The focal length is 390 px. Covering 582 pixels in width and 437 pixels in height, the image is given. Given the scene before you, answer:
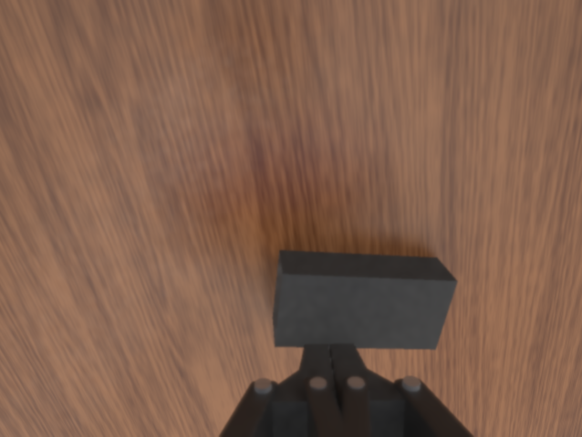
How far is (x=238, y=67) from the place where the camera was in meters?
0.117

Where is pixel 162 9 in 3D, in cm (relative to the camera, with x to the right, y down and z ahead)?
(-3.6, -5.9, 10.9)

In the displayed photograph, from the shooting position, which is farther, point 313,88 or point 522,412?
point 522,412

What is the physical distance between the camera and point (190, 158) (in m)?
0.127

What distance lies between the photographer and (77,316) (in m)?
0.148

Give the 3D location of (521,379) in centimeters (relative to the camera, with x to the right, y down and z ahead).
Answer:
(10.8, 7.5, 18.4)

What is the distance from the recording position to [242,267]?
14.6cm

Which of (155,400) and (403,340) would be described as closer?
(403,340)

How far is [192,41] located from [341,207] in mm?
71

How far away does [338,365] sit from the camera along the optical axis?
0.389ft

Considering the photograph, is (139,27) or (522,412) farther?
(522,412)

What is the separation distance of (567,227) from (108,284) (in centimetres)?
17.6

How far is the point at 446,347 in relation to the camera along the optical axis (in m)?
0.171

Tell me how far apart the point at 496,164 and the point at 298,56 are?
0.079 m

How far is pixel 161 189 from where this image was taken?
131mm

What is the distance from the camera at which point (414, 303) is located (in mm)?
139

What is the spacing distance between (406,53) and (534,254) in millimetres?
96
